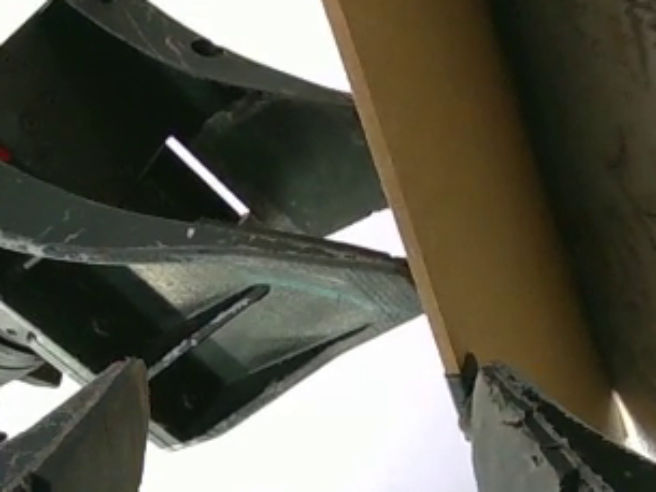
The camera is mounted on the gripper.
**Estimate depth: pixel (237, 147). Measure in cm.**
24.6 centimeters

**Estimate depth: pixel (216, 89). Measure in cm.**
23.5 centimeters

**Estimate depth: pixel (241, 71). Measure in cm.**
23.6 centimeters

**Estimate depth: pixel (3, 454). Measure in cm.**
9.9 centimeters

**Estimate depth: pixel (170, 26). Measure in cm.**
24.1 centimeters

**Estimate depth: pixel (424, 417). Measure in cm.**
88.9 centimeters

